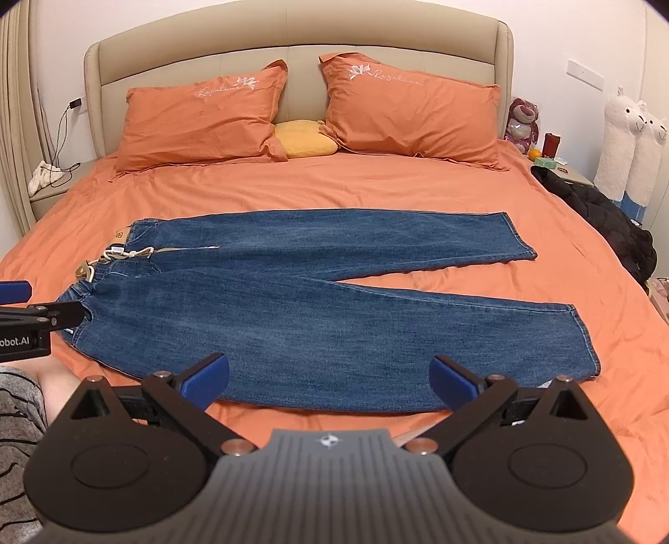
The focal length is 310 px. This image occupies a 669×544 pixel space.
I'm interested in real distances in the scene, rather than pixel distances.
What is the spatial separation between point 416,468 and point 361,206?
2.393 ft

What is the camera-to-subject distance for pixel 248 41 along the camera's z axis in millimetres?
916

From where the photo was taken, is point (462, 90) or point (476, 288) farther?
point (462, 90)

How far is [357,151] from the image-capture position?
3.334 feet

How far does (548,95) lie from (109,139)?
7.212ft

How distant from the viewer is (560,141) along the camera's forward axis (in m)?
1.238

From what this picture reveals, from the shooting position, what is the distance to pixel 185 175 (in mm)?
879

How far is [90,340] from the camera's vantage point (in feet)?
1.301

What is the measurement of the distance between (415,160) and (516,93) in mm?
764

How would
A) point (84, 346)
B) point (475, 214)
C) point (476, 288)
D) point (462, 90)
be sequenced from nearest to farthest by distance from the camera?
point (84, 346)
point (476, 288)
point (475, 214)
point (462, 90)

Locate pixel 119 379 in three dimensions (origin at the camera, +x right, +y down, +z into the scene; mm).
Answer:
(-342, 148, 374)

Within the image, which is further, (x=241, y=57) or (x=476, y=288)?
(x=241, y=57)

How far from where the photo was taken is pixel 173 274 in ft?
1.714

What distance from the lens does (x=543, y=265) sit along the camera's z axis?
23.50 inches

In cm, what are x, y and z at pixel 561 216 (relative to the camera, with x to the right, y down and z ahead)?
(69.6, -21.3, 77.4)

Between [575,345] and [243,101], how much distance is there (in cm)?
114.6

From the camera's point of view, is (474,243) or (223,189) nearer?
(474,243)

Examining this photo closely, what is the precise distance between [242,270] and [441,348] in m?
0.376

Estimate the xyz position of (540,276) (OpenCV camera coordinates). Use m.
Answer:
(0.433, -0.016, 0.568)

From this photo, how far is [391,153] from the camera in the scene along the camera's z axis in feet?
3.334

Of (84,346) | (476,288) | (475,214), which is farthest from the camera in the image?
(475,214)

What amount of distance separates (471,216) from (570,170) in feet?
3.645

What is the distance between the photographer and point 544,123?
1.178 meters
